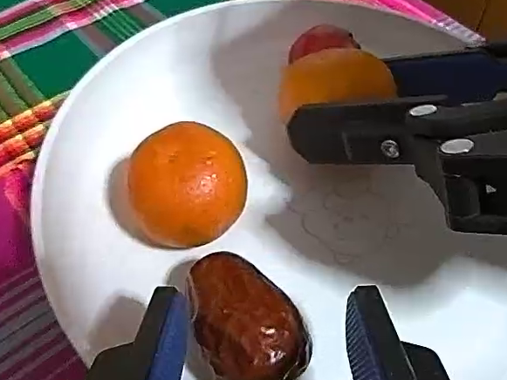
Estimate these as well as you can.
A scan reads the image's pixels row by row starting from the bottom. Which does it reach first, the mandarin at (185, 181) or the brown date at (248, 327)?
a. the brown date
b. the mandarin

a. the brown date

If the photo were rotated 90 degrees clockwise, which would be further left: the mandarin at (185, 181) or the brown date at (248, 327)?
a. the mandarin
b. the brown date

b. the brown date

